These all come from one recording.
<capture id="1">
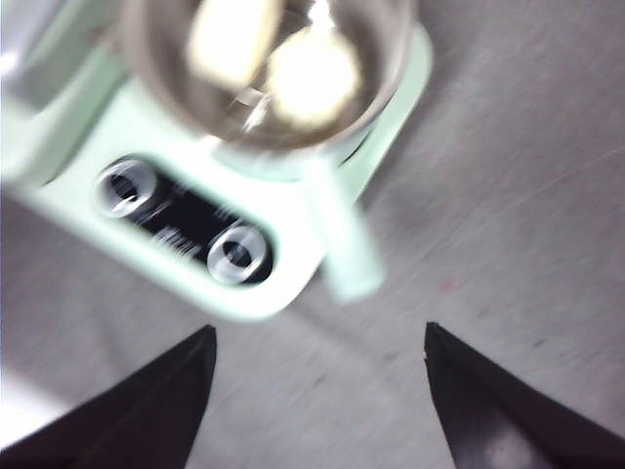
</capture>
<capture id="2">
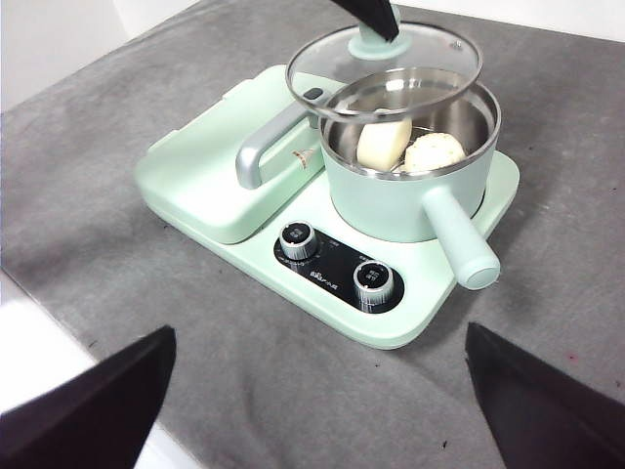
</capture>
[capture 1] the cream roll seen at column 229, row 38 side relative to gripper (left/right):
Left.
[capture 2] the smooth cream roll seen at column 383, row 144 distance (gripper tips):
12.0 inches.
